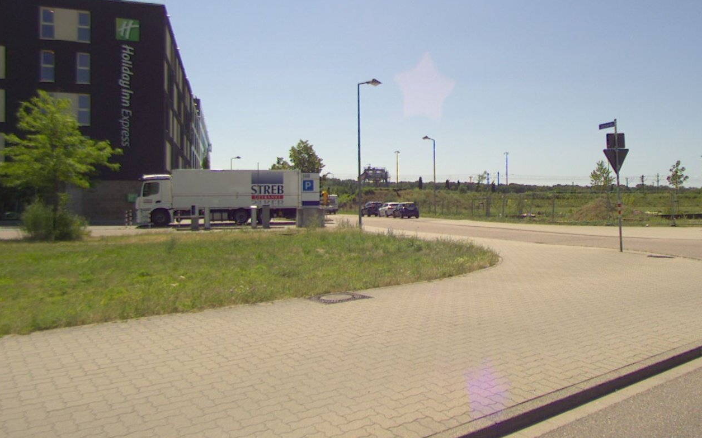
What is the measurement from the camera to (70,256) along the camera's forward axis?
1453 cm

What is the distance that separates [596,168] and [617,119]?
48.1 meters

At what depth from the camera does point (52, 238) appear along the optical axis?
732 inches

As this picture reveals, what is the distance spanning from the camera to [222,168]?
34.7m

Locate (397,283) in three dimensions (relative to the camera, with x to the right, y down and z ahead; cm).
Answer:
(77, 100, 895)

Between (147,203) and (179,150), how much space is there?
27137mm

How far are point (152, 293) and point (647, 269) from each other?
30.8 feet

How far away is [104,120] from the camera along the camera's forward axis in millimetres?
43645

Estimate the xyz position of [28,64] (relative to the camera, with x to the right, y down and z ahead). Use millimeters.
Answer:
(-23060, -10783, 42554)

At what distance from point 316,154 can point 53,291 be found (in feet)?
112

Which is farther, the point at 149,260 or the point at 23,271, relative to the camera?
the point at 149,260

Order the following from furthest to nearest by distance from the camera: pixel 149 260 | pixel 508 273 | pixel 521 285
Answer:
1. pixel 149 260
2. pixel 508 273
3. pixel 521 285

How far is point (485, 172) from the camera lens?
65.4 m

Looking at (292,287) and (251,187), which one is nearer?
(292,287)

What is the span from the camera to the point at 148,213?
32716 millimetres

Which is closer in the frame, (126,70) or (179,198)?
(179,198)

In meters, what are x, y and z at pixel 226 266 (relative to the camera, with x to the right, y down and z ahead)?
(-2.64, 0.98, 12.38)

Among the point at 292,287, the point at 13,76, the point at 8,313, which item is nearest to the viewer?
the point at 8,313

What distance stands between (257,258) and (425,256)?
166 inches

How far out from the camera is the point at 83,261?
13673mm

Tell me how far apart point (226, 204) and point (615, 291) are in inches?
1146

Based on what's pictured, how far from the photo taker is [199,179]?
113ft

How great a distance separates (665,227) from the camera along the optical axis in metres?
28.1
